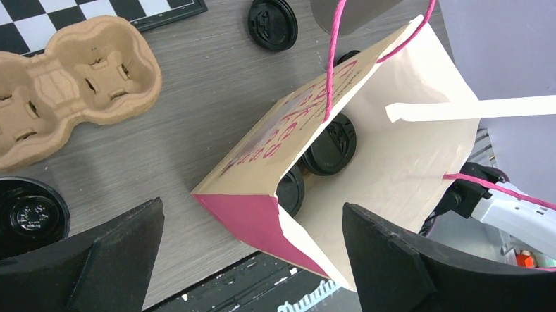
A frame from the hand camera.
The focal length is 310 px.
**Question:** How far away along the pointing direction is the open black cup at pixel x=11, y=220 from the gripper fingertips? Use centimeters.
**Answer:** Close to 9 cm.

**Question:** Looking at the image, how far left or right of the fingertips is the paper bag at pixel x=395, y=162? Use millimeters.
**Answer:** It comes to 153 mm right.

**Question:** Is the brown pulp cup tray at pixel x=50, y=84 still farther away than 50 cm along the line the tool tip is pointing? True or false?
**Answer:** false

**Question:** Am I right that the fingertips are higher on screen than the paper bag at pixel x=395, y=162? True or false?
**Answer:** False.

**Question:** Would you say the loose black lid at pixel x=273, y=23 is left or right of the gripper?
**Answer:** Right, that's it.

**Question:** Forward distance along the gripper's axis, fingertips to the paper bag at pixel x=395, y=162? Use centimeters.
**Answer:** About 14 cm along the axis.

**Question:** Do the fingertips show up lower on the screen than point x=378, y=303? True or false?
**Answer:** False.

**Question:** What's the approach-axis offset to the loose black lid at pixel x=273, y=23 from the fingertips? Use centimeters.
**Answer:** 42 cm ahead.

